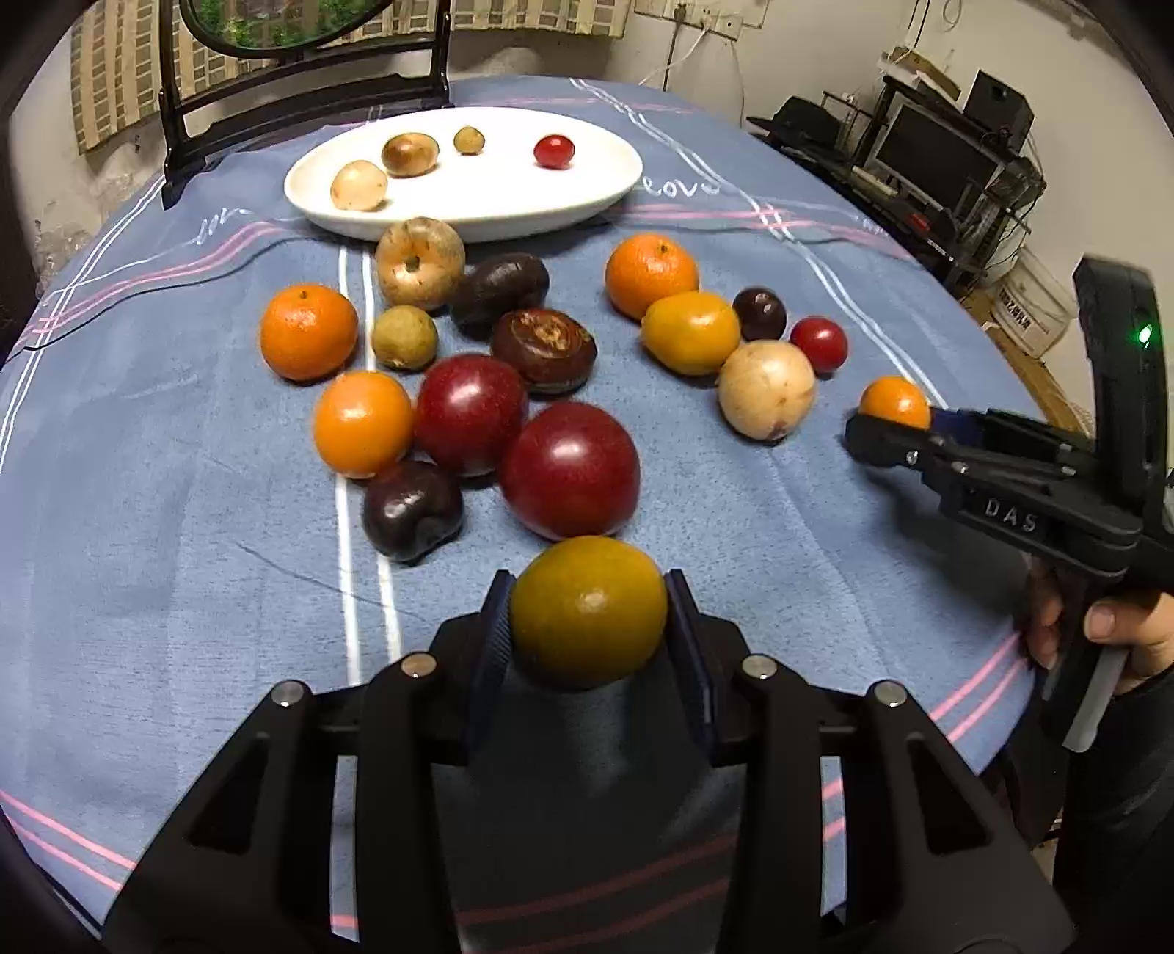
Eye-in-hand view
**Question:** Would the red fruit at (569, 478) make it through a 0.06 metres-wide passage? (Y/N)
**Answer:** Y

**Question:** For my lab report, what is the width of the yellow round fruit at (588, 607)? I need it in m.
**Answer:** 0.037

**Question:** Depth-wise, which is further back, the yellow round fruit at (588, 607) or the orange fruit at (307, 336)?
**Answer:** orange fruit

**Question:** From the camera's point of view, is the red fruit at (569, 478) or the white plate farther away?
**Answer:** white plate

